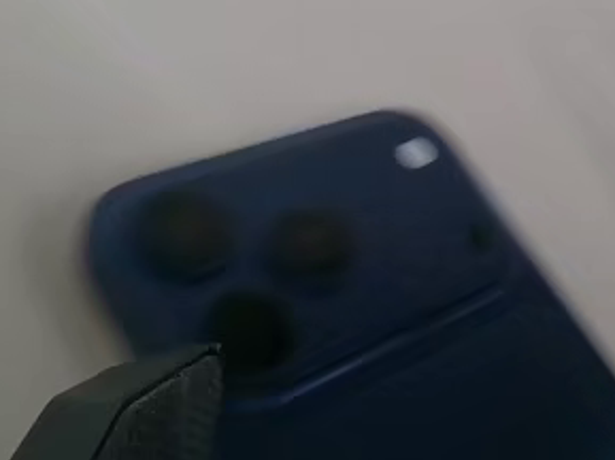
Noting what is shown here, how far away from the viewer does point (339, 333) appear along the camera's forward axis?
0.14 m

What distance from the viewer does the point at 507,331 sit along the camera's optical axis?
147 mm

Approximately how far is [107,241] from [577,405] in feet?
0.28

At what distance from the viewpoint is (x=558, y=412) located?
141 mm

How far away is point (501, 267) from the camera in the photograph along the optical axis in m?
0.15

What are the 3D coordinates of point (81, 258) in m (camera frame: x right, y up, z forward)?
(-0.037, -0.005, 0.145)

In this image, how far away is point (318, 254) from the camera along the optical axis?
141 mm

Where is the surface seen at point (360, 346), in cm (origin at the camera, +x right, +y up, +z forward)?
(0.9, -1.9, 13.5)

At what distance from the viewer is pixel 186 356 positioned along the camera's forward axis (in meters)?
0.10

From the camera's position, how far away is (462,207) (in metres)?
0.16

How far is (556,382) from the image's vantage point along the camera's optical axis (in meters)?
0.14

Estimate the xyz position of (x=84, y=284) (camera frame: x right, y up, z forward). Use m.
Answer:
(-0.036, -0.009, 0.143)

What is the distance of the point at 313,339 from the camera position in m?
0.13
